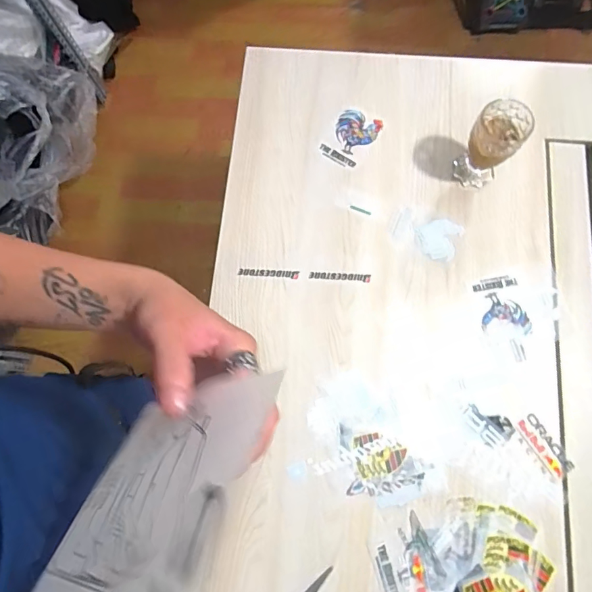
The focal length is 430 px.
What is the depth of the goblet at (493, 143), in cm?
65.4
